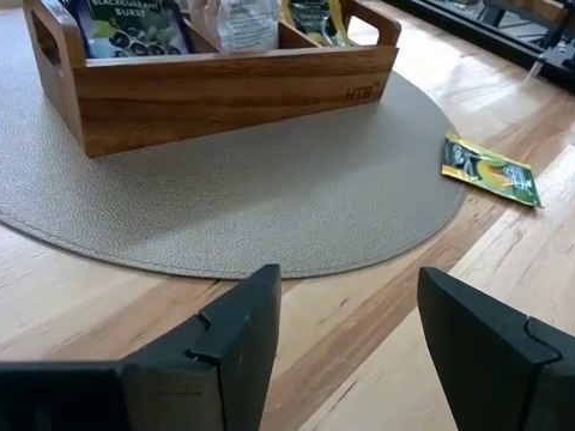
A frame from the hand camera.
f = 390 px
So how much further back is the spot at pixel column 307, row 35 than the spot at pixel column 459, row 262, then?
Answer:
Looks like 0.102 metres.
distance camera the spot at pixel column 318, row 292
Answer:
I'd estimate 0.175 metres.
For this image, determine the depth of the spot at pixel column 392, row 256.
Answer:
The camera is 0.200 metres from the spot at pixel column 392, row 256.
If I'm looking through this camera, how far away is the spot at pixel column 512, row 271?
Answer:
Close to 0.209 metres.
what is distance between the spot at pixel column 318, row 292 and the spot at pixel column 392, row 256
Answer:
I'd say 0.050 metres.
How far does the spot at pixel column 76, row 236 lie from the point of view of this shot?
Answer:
It's roughly 0.175 metres from the lens.
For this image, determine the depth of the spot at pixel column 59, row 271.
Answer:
I'd estimate 0.161 metres.
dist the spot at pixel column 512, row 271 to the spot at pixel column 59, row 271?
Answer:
My estimate is 0.223 metres.
